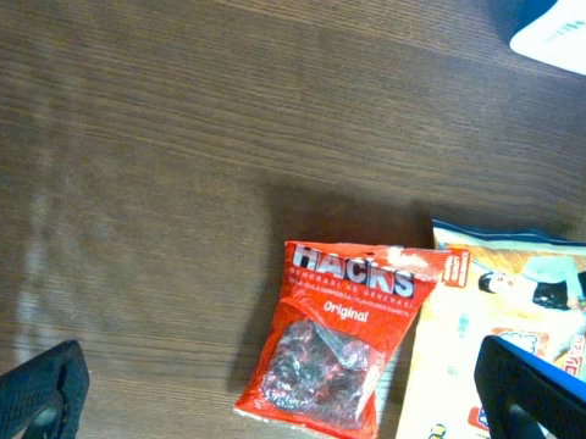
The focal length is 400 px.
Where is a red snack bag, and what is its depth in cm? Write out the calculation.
Pixel: (358, 287)
Edge pixels: (276, 311), (396, 349)
Size in pixels = sqrt((396 - 276)^2 + (349 - 311)^2) = 126 px
Physical size ≈ 9.0 cm
Depth = focal length * physical size / size in pixels = 400 * 9.0 / 126 = 28.6 cm
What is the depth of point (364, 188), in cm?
29.8
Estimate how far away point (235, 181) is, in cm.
28.9
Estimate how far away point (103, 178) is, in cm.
28.0
